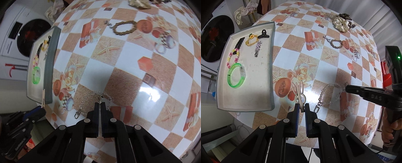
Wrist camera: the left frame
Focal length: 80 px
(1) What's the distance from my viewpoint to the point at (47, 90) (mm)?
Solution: 211 mm
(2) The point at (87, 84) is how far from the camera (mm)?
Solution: 180 mm
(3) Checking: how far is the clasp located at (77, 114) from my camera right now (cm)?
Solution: 18.5 cm
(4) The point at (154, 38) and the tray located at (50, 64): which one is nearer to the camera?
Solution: the point at (154, 38)
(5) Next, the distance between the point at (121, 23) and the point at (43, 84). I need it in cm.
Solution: 27.5 cm
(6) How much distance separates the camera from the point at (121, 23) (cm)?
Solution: 15.7 cm
